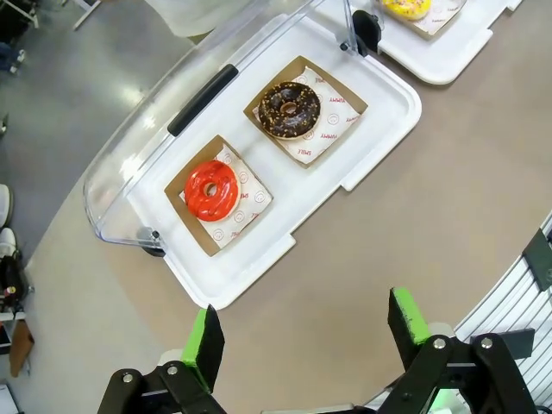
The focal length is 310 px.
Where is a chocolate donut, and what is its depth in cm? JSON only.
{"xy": [290, 105], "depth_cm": 44.9}
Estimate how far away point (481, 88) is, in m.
0.396
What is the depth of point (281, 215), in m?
0.459
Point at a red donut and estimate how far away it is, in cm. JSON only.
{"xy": [211, 189], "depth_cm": 46.5}
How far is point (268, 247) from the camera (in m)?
0.456
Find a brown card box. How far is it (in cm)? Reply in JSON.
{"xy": [294, 69], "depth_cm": 45.8}
